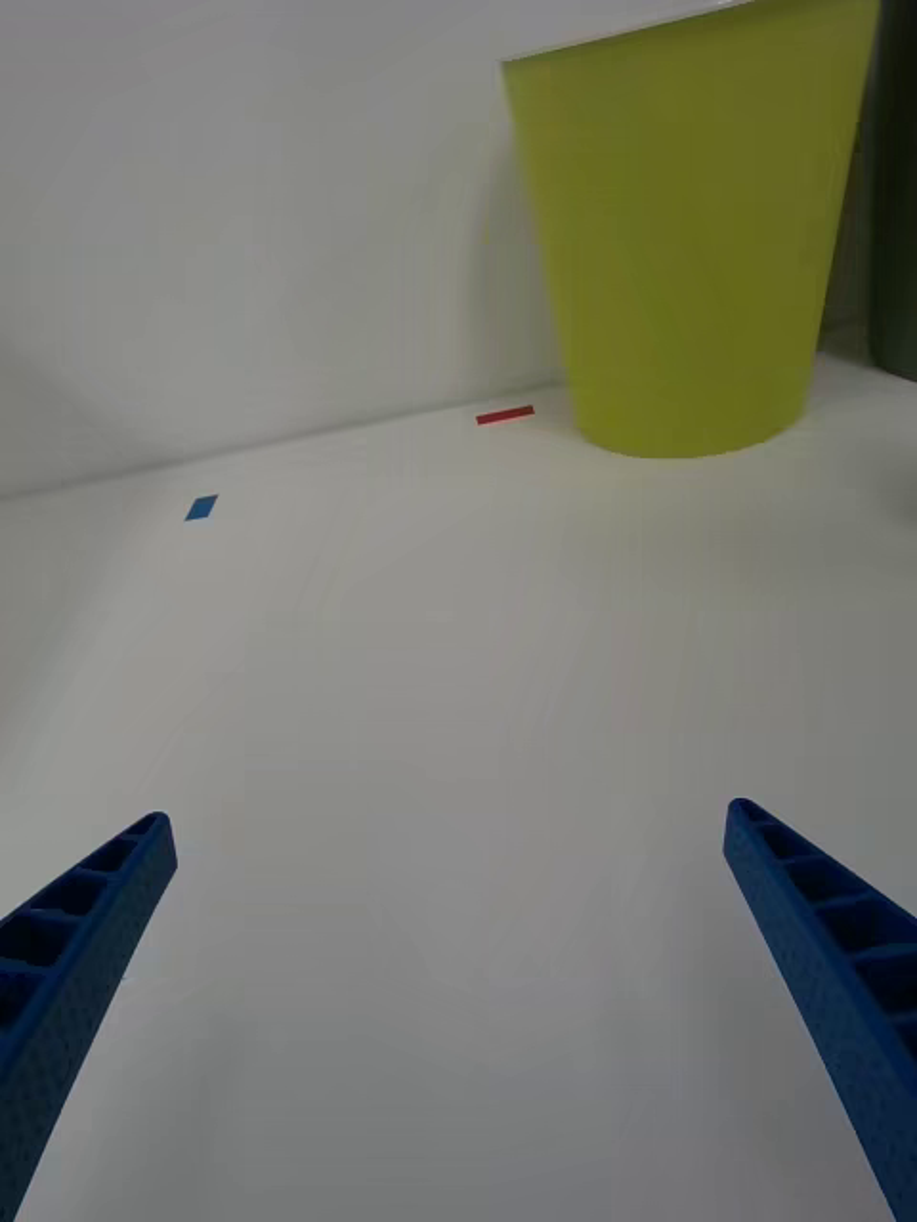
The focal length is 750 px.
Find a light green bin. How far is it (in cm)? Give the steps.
Location: (684, 230)
Endpoints: (685, 15), (764, 439)
Size in pixels = √((764 − 685)² + (439 − 15)²) = 431 px
True size ≈ 23.3 cm
Distance from the camera = focal length × true size ÷ size in pixels = 750 × 23.3 ÷ 431 = 40.5 cm
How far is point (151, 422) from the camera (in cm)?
64.1
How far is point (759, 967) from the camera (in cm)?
21.7
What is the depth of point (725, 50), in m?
0.34
